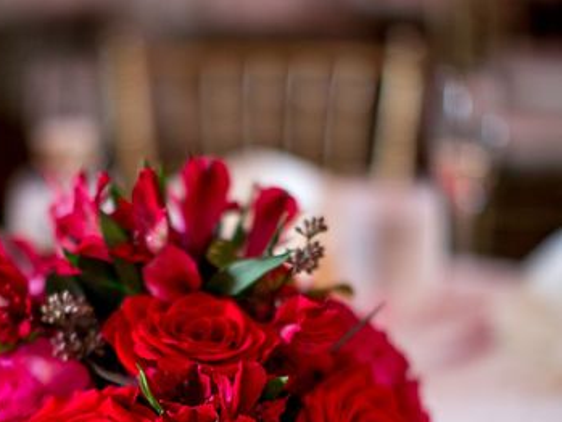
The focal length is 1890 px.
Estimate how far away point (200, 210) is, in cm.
104.9
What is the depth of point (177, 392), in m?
0.975
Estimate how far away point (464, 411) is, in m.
1.555
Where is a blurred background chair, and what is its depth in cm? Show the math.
Pixel: (268, 100)
Edges: (110, 97), (422, 103)
Size in pixels = sqrt((422 - 110)**2 + (103 - 97)**2) = 312 px
Physical size ~ 42.0 cm
Distance from the camera = focal length * physical size / size in pixels = 1890 * 42.0 / 312 = 254.4 cm
